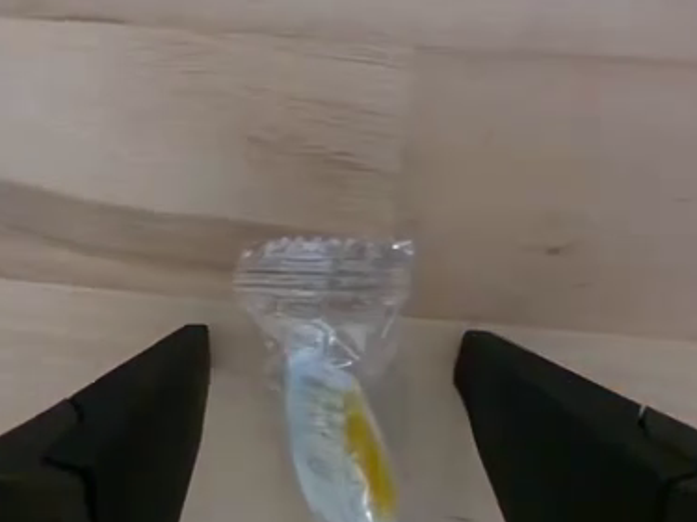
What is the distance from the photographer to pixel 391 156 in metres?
0.106

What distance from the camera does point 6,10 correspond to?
97 mm

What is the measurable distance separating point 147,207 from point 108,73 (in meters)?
0.024

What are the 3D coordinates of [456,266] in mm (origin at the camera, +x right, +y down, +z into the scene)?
(19, 1, 109)

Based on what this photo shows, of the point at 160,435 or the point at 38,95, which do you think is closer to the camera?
the point at 160,435

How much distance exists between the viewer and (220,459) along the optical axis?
11.2 centimetres

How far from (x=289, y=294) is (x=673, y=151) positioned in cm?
7.0

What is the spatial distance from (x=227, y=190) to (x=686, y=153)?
3.11 inches

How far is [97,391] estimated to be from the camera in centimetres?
7.4

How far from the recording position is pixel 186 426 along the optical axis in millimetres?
88

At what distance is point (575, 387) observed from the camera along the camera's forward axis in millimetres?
84

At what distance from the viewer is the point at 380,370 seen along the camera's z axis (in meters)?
0.111

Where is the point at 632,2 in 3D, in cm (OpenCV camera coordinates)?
(4.7, -4.3, 10.4)

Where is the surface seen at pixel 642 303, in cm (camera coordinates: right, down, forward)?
(5.1, 0.8, 11.2)

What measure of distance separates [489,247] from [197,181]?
5.3 centimetres

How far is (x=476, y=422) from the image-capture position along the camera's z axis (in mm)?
103

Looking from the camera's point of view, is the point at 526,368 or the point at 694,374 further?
the point at 694,374

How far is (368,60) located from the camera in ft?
0.338

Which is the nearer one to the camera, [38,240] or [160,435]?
[160,435]

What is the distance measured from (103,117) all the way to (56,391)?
0.052 meters

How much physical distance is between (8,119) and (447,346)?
8.8cm
